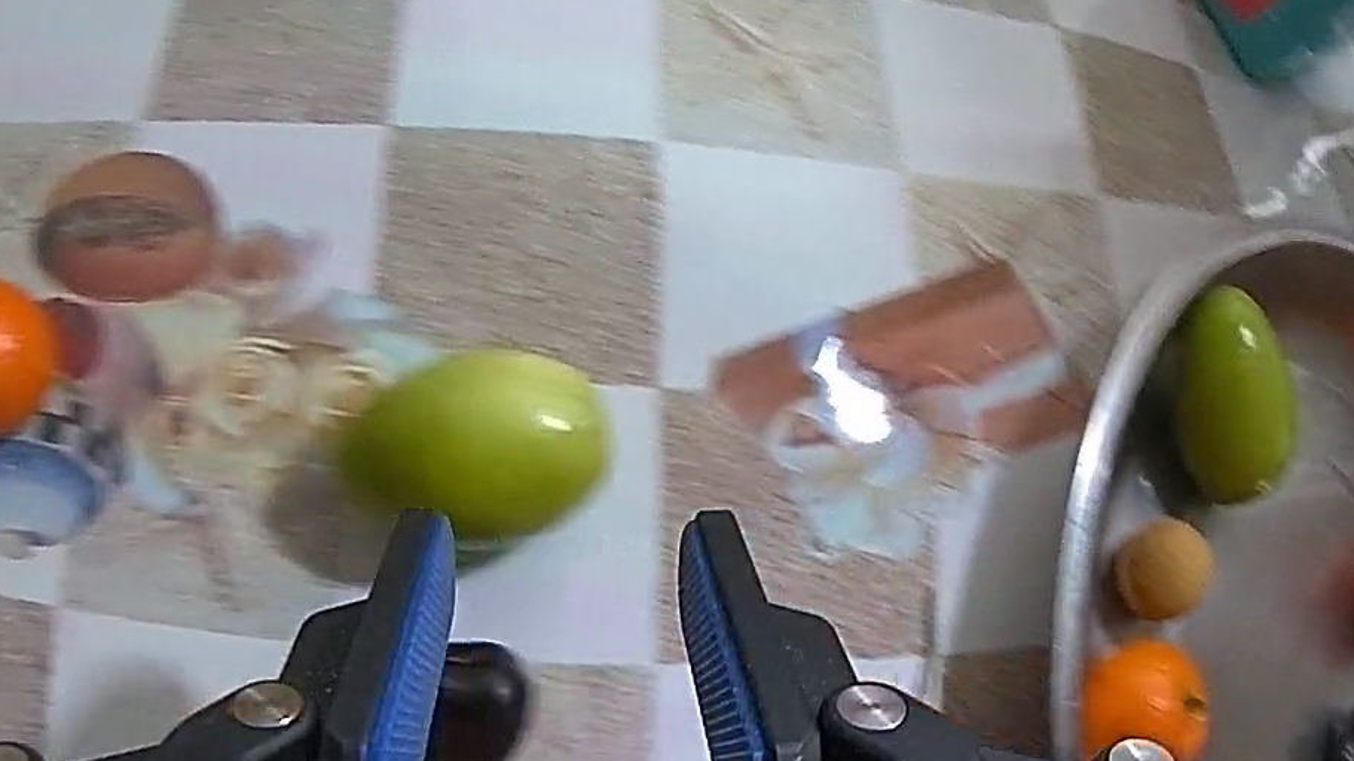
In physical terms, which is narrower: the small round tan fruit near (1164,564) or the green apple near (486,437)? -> the small round tan fruit
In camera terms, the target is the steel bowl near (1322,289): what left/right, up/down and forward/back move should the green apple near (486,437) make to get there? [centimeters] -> 24.8 centimetres to the right; 2.7 centimetres up; 4.4 centimetres forward
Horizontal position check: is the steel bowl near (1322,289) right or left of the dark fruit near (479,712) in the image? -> right
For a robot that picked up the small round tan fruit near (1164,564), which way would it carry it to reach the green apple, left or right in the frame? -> left
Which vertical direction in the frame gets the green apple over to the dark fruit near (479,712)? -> down
